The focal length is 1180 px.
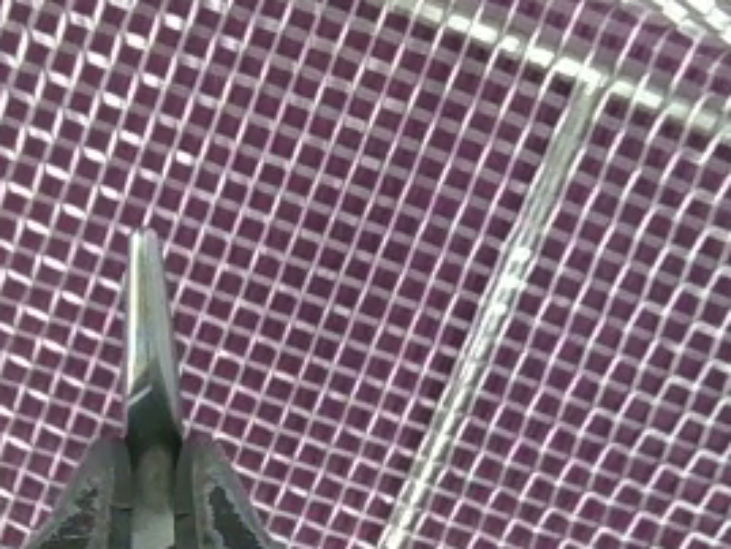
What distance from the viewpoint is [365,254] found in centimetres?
21.0

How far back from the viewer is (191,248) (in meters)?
0.207

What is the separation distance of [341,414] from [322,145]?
48 millimetres

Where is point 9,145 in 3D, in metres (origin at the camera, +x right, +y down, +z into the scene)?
(-0.063, -0.023, 0.203)

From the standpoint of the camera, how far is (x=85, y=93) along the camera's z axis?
0.203 m

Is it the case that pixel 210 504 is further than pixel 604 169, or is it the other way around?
pixel 604 169

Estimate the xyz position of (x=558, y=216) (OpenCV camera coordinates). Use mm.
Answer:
(33, -10, 214)

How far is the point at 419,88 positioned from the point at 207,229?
0.144 ft

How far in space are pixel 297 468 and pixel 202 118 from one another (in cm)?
6.6

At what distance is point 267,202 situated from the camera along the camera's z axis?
8.23 inches

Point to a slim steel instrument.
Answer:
(142,308)

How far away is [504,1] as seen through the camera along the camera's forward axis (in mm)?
208

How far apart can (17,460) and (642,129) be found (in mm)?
126

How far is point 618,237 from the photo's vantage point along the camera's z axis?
8.49 inches

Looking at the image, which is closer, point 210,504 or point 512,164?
point 210,504

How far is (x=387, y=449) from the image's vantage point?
8.46 inches

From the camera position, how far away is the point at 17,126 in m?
0.201
